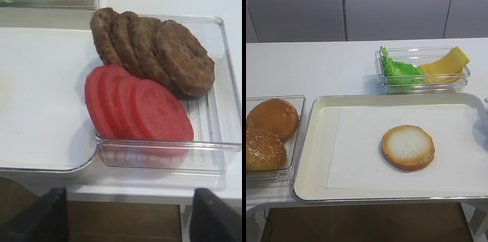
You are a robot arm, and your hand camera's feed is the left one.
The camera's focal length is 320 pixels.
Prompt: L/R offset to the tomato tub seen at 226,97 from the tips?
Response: 11.2 centimetres right

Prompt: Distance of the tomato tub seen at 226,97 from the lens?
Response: 36.5 centimetres

